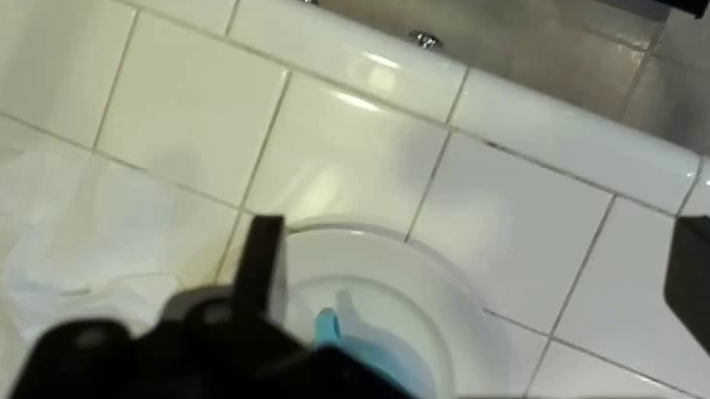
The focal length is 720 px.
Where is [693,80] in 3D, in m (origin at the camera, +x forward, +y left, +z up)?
(1.310, -0.618, 0.218)

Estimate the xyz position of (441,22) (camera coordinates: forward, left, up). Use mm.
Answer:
(1335, -163, 333)

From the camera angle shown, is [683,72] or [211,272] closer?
[211,272]

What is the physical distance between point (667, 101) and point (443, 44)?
423 mm

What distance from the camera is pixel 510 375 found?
0.49 metres

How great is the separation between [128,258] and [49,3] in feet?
0.60

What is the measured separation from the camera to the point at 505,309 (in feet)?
1.57

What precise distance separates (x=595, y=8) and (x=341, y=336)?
1.03m

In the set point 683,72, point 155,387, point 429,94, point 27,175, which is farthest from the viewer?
point 683,72

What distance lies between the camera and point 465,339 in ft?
1.55

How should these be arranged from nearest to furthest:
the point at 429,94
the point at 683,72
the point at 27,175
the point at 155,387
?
the point at 155,387, the point at 429,94, the point at 27,175, the point at 683,72

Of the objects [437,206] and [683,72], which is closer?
[437,206]

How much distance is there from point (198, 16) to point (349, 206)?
0.530ft

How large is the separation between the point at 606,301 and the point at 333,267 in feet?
0.58

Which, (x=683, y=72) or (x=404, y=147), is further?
(x=683, y=72)

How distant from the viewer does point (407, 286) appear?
0.47 metres

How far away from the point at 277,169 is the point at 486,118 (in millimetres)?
142

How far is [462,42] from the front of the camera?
1338 millimetres

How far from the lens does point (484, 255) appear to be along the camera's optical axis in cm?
47.4

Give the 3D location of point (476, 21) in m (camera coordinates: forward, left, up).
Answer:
(1.327, -0.227, 0.334)

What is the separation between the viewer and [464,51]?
1341mm

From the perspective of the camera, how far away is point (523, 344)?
48.2 centimetres

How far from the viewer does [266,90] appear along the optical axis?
1.547 feet
